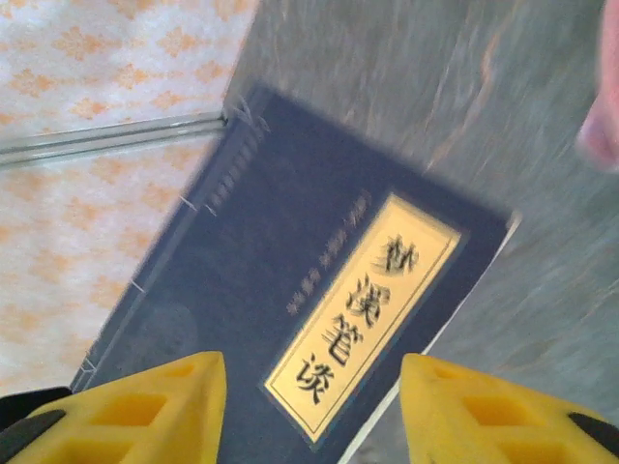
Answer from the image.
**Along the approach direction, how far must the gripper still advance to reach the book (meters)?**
0.064

